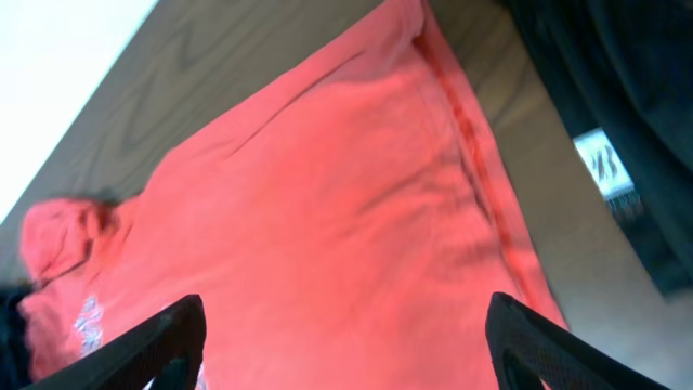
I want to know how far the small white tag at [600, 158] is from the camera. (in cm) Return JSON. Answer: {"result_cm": 20.9}
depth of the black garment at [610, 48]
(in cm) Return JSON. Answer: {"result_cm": 20.0}
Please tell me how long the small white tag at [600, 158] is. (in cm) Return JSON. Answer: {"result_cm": 4.0}
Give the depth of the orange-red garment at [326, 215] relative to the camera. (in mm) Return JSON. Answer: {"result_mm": 300}
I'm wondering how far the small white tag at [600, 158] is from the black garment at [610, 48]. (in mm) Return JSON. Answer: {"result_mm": 63}
